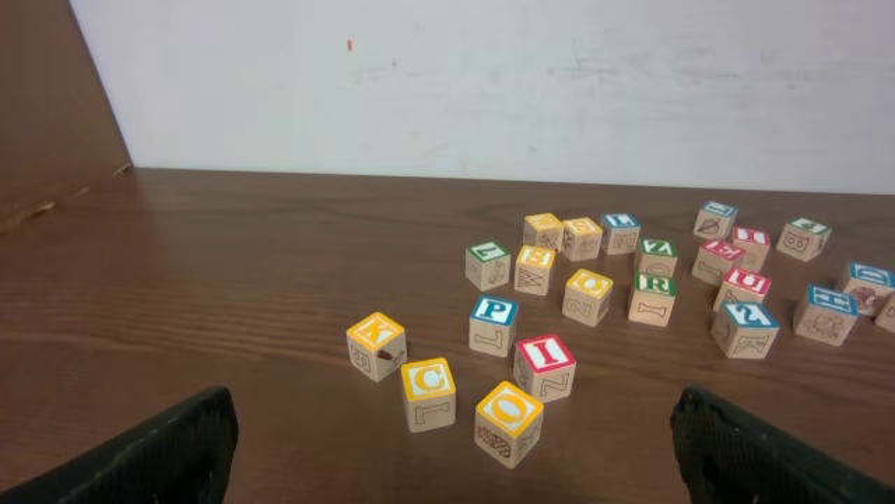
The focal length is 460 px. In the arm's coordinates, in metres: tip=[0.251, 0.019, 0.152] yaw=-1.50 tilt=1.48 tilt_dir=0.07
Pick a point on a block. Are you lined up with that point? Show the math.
Block: at (508, 410)
Going straight down, the gripper lands: below the picture
Offset right in the picture ≈ 0.035 m
Offset up in the picture ≈ 0.111 m
Picture right, in the arm's axes = (cos(yaw), sin(yaw)) = (cos(-1.50), sin(-1.50)) = (0.071, -0.997)
Picture up, in the arm's axes = (-sin(yaw), cos(yaw)) = (0.997, 0.071)
Move = offset right × picture right + offset up × picture up = 0.035 × (0.071, -0.997) + 0.111 × (0.997, 0.071) = (0.113, -0.027) m
Target = tip + move = (0.251, 0.019) + (0.113, -0.027) = (0.364, -0.008) m
Distance to move = √(0.113² + (-0.027)²) = 0.116 m
Lined up (within 0.02 m)? 0.116 ≥ 0.02, so no
